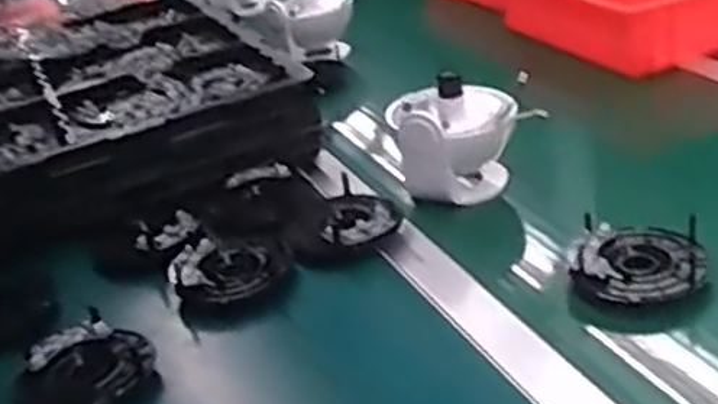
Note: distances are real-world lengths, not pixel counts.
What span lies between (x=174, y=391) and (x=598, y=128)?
93.5 cm

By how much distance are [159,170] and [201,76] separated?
0.581ft

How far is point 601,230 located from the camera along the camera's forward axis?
740 millimetres

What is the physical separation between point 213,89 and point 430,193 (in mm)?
283

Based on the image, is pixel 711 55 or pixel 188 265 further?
pixel 711 55

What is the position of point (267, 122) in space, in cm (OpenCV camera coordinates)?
(-9.4, -8.1, 97.0)

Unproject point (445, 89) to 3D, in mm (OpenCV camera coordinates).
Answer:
(78, -102, 859)

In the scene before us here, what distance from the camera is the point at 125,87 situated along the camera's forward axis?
1055 mm

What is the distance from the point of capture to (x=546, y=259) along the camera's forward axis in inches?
35.97

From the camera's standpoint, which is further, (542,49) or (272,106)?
(542,49)

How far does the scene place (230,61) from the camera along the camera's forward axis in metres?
1.060

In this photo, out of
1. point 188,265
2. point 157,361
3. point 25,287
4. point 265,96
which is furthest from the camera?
point 265,96

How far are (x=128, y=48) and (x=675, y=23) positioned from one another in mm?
649

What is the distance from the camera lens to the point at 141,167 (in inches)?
35.76

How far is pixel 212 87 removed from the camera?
1003 millimetres

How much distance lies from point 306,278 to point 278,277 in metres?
0.023

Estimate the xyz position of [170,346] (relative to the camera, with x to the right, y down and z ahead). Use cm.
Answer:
(-14.9, 11.4, 74.8)

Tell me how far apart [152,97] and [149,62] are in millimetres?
120

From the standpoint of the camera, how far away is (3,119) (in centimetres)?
99.2

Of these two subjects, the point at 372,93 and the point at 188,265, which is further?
the point at 372,93

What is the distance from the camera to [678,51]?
1061mm

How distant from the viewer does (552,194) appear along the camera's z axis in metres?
1.475

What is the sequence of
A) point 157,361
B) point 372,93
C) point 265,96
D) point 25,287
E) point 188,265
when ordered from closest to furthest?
point 157,361
point 188,265
point 25,287
point 265,96
point 372,93
